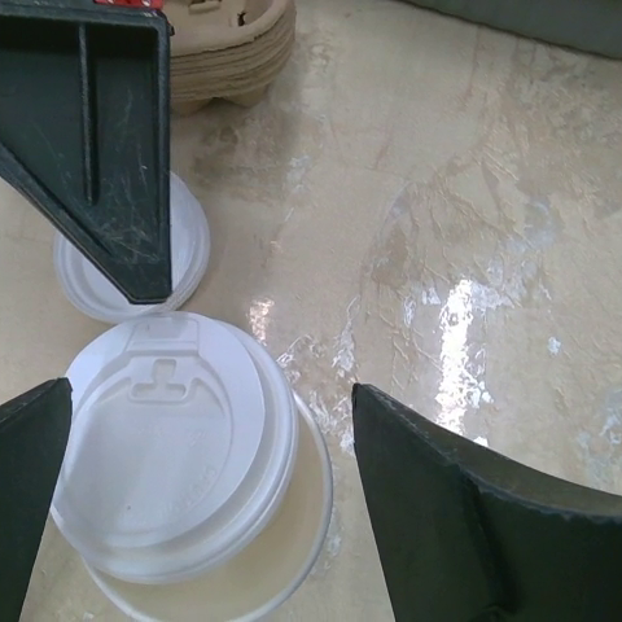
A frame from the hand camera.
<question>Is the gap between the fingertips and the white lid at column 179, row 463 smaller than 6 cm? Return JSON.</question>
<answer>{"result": true}</answer>
